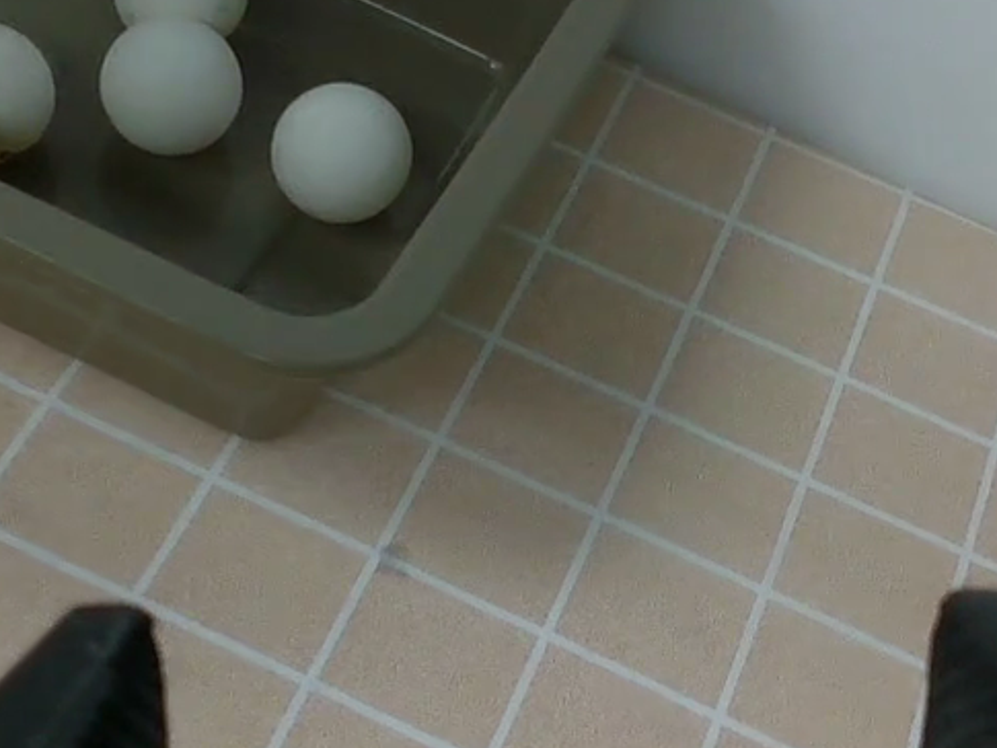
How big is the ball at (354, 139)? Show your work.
Real size: about 4.0 cm
Edge pixels: (292, 202), (391, 103)
Size in pixels = sqrt((391 - 292)^2 + (202 - 103)^2) = 140 px
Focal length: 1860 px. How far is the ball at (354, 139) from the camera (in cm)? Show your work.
Distance from the camera = focal length * real size / size in pixels = 1860 * 4.0 / 140 = 53.1 cm
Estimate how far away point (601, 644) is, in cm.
47.7
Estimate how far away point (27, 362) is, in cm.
50.0
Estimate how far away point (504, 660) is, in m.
0.470
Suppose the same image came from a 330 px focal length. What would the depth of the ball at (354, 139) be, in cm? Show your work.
Distance from the camera = focal length * real size / size in pixels = 330 * 4.0 / 140 = 9.4 cm
